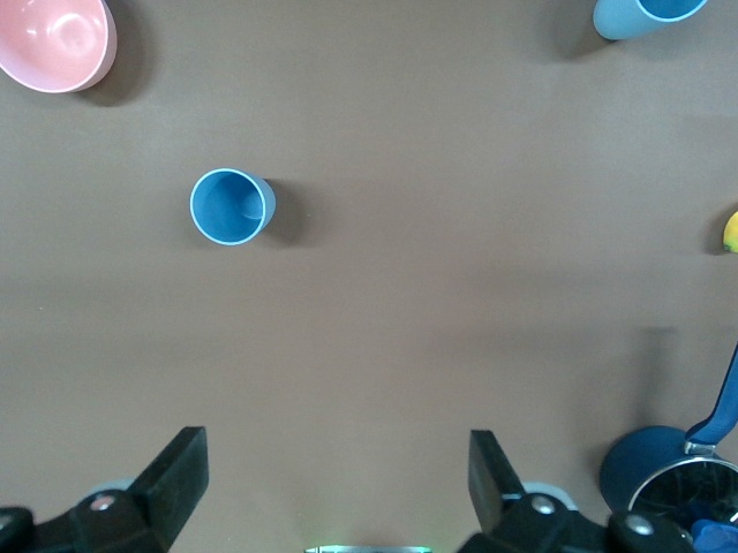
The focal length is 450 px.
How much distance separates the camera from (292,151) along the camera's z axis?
1.802 feet

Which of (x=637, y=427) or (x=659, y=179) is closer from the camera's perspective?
(x=659, y=179)

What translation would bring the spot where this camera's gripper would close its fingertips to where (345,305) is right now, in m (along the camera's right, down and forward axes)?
(-0.025, -0.023, 0.433)

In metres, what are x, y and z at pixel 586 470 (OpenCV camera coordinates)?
(0.318, 0.286, 0.657)

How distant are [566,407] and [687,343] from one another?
0.604ft

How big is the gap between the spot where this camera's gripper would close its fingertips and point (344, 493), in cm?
57.2

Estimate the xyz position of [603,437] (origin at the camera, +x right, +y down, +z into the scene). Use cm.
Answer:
(33.6, 23.1, 64.3)

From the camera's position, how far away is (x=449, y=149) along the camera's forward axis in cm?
54.7

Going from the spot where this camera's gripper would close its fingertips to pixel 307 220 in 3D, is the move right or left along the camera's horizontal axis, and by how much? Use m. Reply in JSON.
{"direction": "left", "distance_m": 0.072}

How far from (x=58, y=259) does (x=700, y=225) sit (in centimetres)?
83.8

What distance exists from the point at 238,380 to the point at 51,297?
0.899ft

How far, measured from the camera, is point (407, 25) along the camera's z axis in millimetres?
514

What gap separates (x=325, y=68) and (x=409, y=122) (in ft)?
0.39

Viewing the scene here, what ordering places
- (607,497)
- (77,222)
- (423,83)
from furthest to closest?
1. (607,497)
2. (77,222)
3. (423,83)

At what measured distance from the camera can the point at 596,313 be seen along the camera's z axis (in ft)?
1.96

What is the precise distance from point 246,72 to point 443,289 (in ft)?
1.19

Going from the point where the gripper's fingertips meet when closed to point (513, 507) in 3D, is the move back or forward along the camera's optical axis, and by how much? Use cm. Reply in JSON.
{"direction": "back", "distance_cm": 5.7}

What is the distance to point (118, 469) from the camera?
0.66m

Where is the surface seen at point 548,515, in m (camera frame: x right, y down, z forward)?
(0.040, 0.054, 0.100)

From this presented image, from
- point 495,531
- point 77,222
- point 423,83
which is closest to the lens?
point 495,531

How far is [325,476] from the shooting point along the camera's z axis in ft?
2.17

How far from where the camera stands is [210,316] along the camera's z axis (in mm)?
602

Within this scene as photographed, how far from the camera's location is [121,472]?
66.4 centimetres

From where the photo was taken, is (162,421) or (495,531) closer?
(495,531)

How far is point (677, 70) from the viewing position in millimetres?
523

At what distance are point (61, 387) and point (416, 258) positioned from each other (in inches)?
21.07
